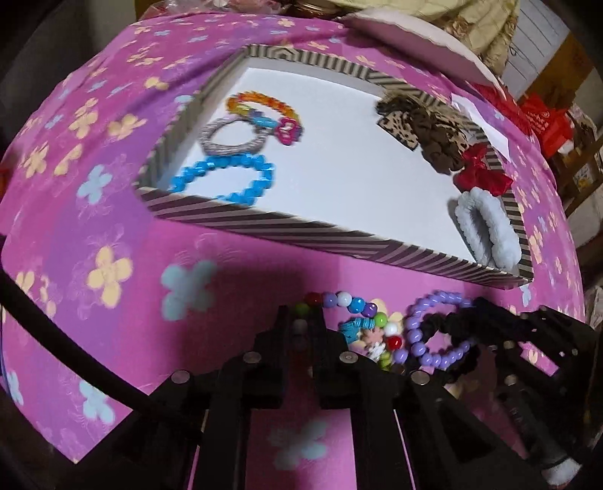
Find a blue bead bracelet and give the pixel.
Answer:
[226, 180]

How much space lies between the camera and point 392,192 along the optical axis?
0.582 feet

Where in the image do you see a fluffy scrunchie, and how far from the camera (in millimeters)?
(486, 230), 160 millimeters

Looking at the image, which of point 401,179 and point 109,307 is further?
point 401,179

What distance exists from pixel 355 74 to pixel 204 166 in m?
0.211

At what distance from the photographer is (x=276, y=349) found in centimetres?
8.6

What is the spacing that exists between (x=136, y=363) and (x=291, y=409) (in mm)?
97

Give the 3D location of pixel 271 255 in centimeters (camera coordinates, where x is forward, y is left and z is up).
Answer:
(14.2, 1.9, -0.2)

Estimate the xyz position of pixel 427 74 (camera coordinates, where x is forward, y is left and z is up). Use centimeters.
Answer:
(35.4, -29.2, 41.3)

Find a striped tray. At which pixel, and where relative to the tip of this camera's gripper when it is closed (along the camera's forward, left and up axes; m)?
(302,234), offset (-0.005, 0.000, 0.045)

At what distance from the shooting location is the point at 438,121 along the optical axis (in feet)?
0.688

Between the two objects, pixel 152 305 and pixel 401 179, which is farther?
pixel 401 179

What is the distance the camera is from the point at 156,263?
0.125 meters

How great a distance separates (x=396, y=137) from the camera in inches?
8.08

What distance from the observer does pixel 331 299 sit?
136mm

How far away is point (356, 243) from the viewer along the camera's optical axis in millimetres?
125

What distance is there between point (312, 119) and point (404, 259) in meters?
0.150

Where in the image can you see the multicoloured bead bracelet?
[354,303]

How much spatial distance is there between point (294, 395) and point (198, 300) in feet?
0.258

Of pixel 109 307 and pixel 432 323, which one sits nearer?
pixel 109 307

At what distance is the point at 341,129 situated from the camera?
19.3 cm
